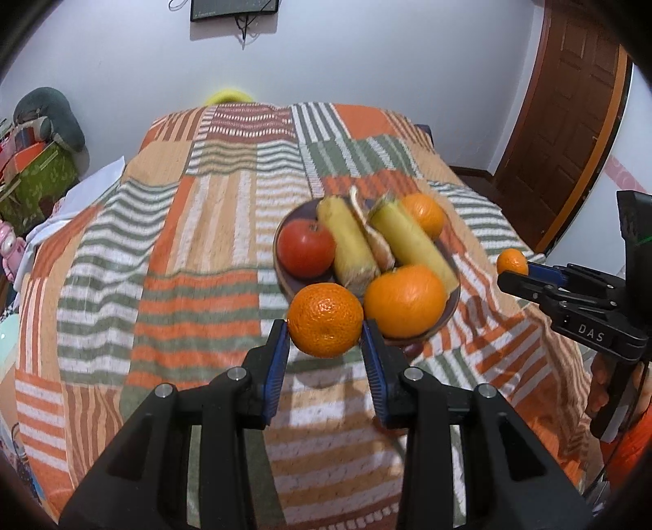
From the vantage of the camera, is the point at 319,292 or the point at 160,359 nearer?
the point at 319,292

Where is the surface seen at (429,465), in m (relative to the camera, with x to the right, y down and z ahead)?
(0.023, 0.046, 0.039)

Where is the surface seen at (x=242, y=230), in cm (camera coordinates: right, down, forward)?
(-9.2, -3.5, 25.8)

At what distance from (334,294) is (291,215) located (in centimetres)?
16.6

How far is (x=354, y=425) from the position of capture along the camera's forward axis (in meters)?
0.15

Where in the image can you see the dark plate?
[448,314]

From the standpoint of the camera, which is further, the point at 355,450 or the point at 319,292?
the point at 355,450

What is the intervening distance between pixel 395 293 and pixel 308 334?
84 mm

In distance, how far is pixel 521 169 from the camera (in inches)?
58.40

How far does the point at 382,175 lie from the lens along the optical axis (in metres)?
0.37

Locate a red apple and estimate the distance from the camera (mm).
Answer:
(307, 248), 195 mm

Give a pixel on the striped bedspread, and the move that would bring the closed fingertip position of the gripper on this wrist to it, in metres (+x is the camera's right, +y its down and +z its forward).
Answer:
(171, 253), offset (-0.158, -0.044, 0.088)

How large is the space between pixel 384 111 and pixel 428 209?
0.45m

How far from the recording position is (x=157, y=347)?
0.16 m

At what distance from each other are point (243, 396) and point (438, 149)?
193.7cm

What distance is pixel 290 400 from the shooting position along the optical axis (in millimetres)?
159

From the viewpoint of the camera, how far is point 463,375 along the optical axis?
18.5 cm

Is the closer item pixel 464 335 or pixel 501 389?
pixel 501 389

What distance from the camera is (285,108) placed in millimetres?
515

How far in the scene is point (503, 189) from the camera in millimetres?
1718
